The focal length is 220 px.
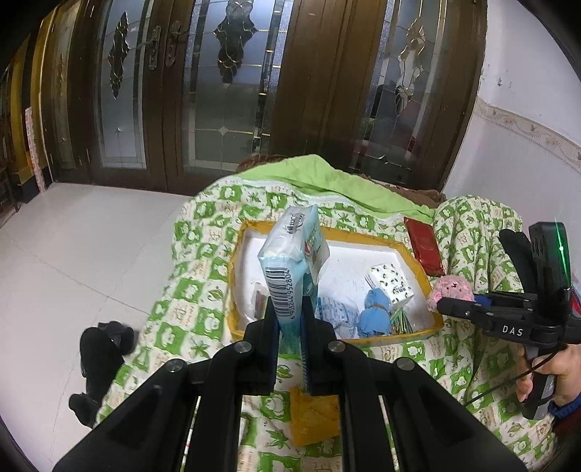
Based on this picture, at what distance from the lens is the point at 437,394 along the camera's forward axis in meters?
0.047

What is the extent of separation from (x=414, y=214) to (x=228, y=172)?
3.286 feet

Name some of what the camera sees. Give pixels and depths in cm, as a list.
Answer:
- yellow-rimmed white tray (363, 239): 37.8 cm
- light blue tissue pack (290, 254): 8.8 cm
- yellow snack bag (312, 418): 16.9 cm

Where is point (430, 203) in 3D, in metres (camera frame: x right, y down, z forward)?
(0.468, -0.135, 0.623)

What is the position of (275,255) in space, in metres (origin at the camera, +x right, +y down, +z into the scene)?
(-0.005, 0.004, 0.086)

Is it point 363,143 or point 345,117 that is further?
point 363,143

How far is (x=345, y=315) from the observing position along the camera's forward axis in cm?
25.2

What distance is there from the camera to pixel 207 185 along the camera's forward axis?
1.237 m

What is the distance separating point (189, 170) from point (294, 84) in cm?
77.0

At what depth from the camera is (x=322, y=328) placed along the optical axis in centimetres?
9.0

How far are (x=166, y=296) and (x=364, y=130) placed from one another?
42.25 inches

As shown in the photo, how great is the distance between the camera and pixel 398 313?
0.934ft

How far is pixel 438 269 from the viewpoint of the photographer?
1.221ft

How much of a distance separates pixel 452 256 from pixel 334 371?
43.8 cm

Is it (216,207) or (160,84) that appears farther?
(160,84)

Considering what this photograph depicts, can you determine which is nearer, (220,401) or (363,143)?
(220,401)

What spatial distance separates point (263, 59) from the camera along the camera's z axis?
0.764m

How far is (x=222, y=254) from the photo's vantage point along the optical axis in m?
0.316
